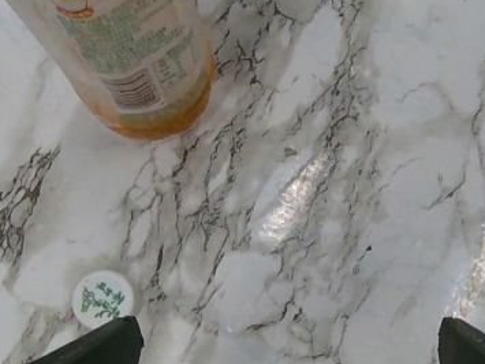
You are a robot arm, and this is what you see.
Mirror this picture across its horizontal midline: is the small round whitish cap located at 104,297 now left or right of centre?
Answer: left
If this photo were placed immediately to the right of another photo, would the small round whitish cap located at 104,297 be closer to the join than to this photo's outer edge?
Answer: yes
